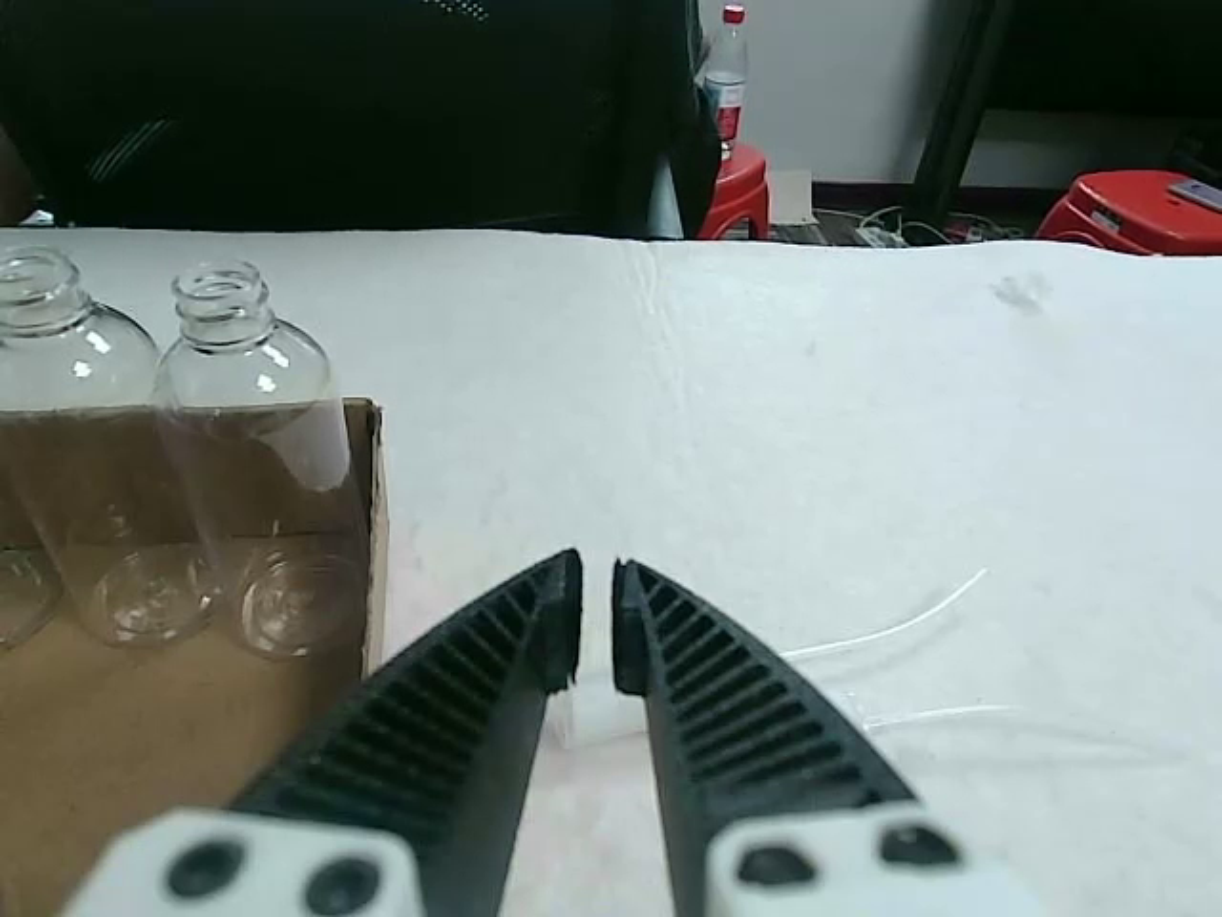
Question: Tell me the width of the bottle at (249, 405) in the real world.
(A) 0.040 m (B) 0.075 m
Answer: A

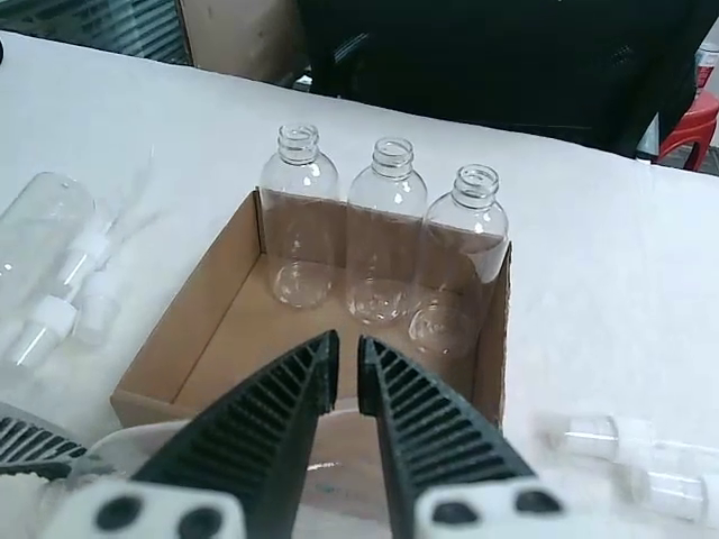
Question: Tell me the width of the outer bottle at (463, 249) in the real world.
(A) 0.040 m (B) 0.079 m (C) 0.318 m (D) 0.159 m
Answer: A

